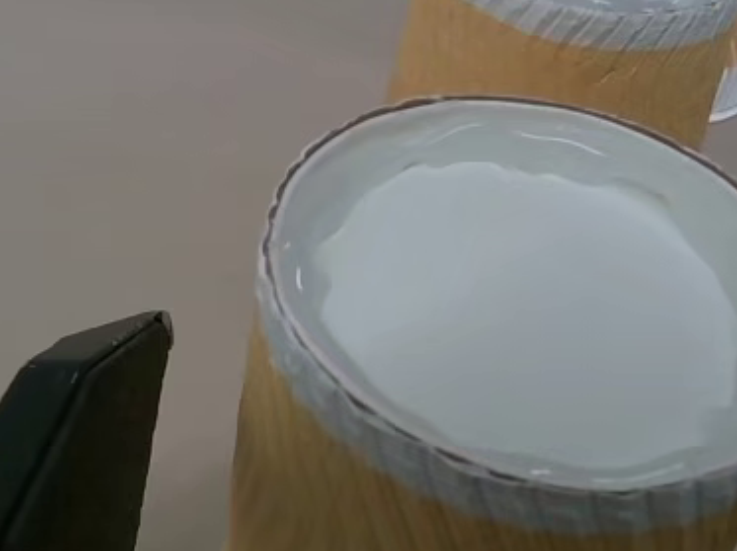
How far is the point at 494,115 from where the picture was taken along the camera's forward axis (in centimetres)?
9.2

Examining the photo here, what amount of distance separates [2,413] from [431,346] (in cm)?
3.8

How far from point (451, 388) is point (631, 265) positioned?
0.03m

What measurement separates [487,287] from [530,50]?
57mm

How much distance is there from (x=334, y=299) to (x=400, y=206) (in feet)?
0.05

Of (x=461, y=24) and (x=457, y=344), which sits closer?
(x=457, y=344)

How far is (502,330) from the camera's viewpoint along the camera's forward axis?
71mm

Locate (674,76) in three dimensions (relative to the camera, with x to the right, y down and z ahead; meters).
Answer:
(0.047, -0.031, 0.121)

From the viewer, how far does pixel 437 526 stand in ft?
0.20

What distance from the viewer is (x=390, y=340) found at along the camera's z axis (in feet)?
0.23

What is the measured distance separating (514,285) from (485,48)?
5.9 cm

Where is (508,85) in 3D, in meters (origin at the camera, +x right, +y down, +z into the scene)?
(0.022, -0.030, 0.123)

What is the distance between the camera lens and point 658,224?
3.25 inches

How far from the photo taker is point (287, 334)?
2.62 inches

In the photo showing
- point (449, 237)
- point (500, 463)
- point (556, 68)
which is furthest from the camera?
point (556, 68)

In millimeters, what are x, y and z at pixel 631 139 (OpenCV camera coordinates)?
(30, -16, 90)

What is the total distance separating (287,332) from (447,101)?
1.58 inches

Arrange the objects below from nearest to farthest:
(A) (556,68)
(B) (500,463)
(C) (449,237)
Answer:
(B) (500,463) < (C) (449,237) < (A) (556,68)

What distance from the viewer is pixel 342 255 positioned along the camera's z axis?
0.08 metres

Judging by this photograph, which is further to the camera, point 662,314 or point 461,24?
point 461,24

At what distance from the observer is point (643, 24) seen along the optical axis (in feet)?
0.38

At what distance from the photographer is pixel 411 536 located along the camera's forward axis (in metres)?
0.06

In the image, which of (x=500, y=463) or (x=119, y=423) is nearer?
(x=500, y=463)
